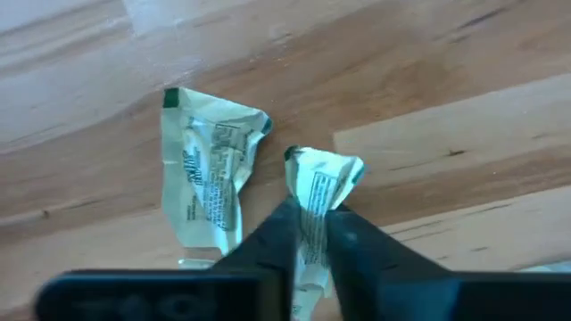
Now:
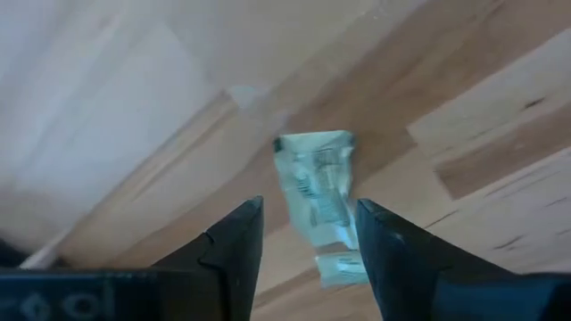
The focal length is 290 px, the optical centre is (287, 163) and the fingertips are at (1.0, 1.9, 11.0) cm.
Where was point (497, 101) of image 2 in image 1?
[428, 137]
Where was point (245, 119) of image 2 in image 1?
[138, 49]
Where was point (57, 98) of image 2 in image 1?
out of view
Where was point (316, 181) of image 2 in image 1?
[209, 163]
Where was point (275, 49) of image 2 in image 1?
out of view
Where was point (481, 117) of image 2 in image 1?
[408, 149]
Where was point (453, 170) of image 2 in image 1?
[364, 199]
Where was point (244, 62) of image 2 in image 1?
out of view
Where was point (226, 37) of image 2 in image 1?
out of view
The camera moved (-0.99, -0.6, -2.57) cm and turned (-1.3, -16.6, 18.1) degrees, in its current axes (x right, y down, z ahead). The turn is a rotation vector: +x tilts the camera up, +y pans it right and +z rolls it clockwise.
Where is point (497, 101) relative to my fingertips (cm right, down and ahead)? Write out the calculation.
In image 1: (428, 137)
Lens distortion: small
Corrected for the turn = (428, 137) rotated by (1.3, 16.6, -18.1) degrees = (531, 57)
Parallax in y = 57 - 101 = -44 px
Pixels from centre = 57 - 163 = -106 px
Depth = (focal length · move down - pixels from centre · move ahead) / parallax = (290 · (-0.6) - (-106) · (-2.57)) / (-44) = (-174 - 272.42) / (-44) = -446.42 / (-44) = 10.1 cm
Right of the camera = (x - centre x) · depth / focal length = (497 - 287) · 10.1 / 290 = 7.3 cm
Down from the camera = (y - centre y) · depth / focal length = (101 - 163) · 10.1 / 290 = -2.2 cm
From the fingertips = (right, down, depth) - fingertips = (7.3, -2.2, 10.1) - (1.0, 1.9, 11.0) = (6.3, -4.1, -0.9) cm
Between the fingers? no
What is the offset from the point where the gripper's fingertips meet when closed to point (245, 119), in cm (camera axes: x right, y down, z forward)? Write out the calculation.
In image 1: (138, 49)
Lens distortion: small
Corrected for the turn = (138, 49) rotated by (1.3, 16.6, -18.1) degrees = (206, 89)
Parallax in x = 206 - 245 = -39 px
Pixels from centre = 206 - 287 = -81 px
Depth = (focal length · move right - pixels from centre · move ahead) / parallax = (290 · (-0.99) - (-81) · (-2.57)) / (-39) = (-287.1 - 208.17) / (-39) = -495.27 / (-39) = 12.7 cm
Right of the camera = (x - centre x) · depth / focal length = (245 - 287) · 12.7 / 290 = -1.8 cm
Down from the camera = (y - centre y) · depth / focal length = (119 - 163) · 12.7 / 290 = -1.9 cm
From the fingertips = (right, down, depth) - fingertips = (-1.8, -1.9, 12.7) - (1.0, 1.9, 11.0) = (-2.8, -3.8, 1.7) cm
Between the fingers? no
